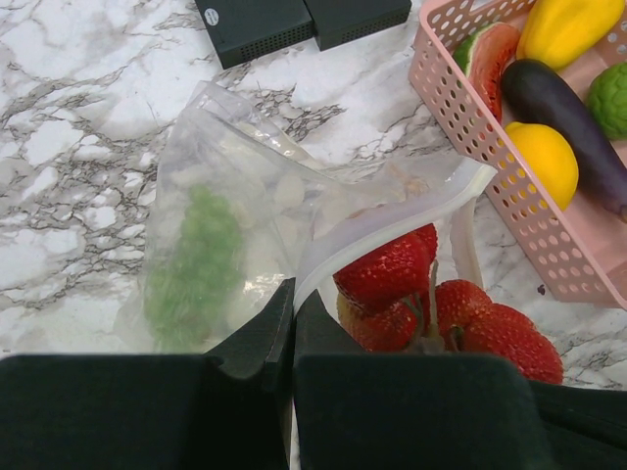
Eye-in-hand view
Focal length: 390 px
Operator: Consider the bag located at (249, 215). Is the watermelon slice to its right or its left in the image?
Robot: Right.
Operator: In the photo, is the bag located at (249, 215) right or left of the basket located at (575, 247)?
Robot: Left.
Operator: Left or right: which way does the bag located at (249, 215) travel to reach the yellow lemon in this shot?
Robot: Right.
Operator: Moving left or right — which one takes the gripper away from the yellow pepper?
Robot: Left.
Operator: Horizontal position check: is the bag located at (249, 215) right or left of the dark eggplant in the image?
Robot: Left.
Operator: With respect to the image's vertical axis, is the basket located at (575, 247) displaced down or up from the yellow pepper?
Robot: Down.
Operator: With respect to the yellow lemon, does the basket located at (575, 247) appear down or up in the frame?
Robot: Down.
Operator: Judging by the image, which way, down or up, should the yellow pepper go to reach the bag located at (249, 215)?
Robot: Down.
